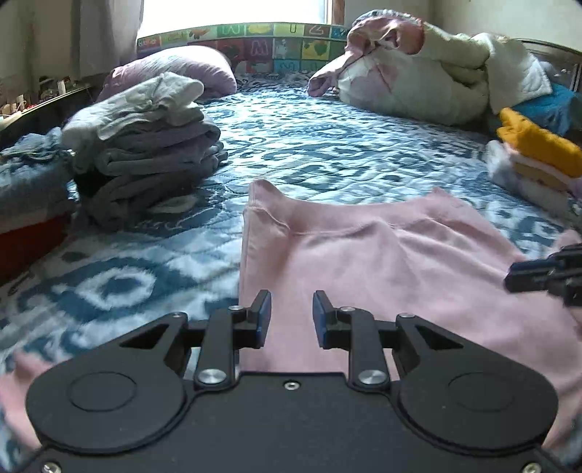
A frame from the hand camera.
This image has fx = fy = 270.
Would you say the coloured alphabet mat @ (254, 39) sits under 200 cm away from the camera?
Answer:
yes
Would you say the blue-and-white patterned bedspread @ (327, 145) sits under 30 cm away from the camera?
Answer:
no
Would you say the pink garment @ (382, 269) sits under 20 cm away from the camera?
Answer:
no
Would you say point (445, 64) sits under 40 cm away from the camera?
Answer:
no
Would you say point (229, 12) sits under 60 cm away from the camera?
Answer:
no
Would you say point (178, 120) sits under 60 cm away from the camera?
Answer:
yes
In this picture, how far from the camera is point (447, 312)? Use cm. A rough figure will do. Just the number.
Answer:
20
Estimate how far from the lens point (331, 36) is. Use cm. A rough figure will do. Just the number.
Answer:
132
